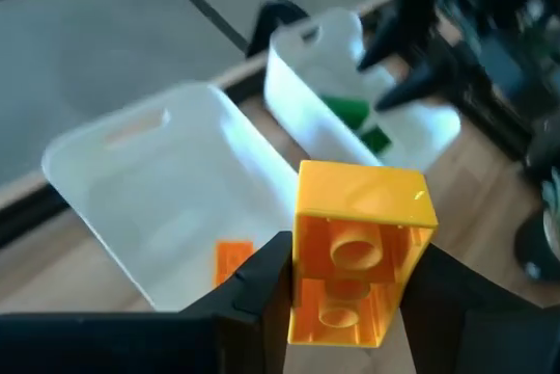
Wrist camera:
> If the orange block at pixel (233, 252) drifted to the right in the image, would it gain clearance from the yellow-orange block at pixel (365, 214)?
no
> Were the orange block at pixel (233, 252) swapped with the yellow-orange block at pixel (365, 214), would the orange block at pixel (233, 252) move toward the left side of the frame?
no
